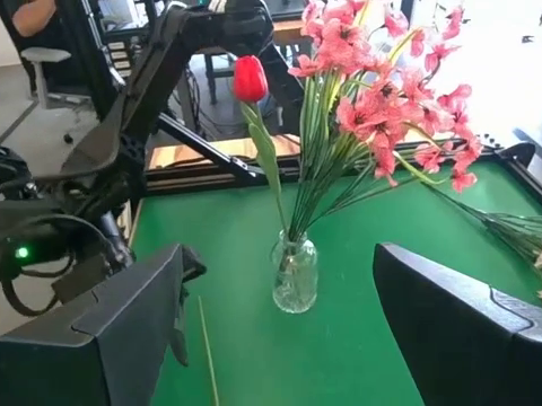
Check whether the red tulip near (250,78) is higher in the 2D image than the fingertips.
yes
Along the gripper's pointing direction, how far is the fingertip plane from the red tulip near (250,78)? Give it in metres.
0.298 m
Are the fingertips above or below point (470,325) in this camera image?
above
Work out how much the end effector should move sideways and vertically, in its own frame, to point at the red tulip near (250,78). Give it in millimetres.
14 mm left, 42 mm up
